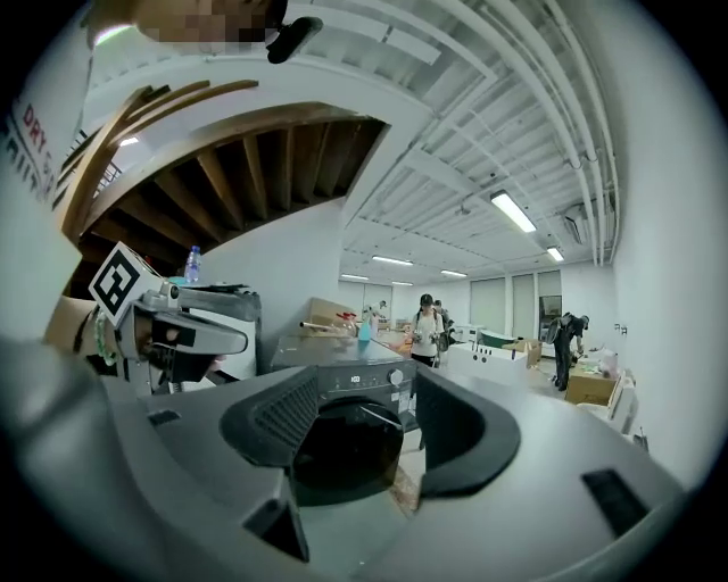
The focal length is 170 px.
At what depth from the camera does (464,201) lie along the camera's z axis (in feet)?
5.893

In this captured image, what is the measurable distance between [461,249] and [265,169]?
415.3 cm

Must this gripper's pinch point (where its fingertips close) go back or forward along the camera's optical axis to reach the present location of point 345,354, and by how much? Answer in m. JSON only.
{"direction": "forward", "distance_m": 0.658}

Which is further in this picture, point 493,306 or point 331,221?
point 493,306

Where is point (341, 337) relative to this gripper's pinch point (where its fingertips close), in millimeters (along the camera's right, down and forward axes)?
(-151, 298, 1052)

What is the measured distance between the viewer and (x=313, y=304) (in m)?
1.948

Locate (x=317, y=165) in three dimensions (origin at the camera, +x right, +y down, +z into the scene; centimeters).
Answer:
(-41.6, -107.8, 132.7)

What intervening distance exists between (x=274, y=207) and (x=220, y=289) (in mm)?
1450

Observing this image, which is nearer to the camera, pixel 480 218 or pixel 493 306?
pixel 480 218

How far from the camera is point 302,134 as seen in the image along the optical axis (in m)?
0.975

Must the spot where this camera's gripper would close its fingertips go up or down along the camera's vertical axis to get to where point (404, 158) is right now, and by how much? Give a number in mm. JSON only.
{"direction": "up", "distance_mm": 1169}

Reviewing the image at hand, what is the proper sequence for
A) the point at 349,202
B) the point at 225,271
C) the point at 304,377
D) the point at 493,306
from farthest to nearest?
the point at 493,306
the point at 349,202
the point at 225,271
the point at 304,377

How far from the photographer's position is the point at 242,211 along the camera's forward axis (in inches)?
58.61

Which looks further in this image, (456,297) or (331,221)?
(456,297)

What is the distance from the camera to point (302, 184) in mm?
1577

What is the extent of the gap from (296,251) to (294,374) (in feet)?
6.811

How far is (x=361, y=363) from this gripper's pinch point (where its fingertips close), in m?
0.602

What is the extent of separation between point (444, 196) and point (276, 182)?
205.5cm

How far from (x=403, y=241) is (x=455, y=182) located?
229.3 cm

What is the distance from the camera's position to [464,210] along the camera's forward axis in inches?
69.87

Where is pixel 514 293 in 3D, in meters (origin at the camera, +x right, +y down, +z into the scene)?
(4.555, 0.229, 4.276)

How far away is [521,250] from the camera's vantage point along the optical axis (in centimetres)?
326.3

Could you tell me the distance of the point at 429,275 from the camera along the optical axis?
594.6 centimetres

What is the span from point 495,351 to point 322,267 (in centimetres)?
343.0

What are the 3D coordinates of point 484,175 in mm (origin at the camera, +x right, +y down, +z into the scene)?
(1372, -1276, 1551)

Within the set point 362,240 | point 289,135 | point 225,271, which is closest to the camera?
point 289,135

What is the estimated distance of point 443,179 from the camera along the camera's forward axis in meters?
1.523
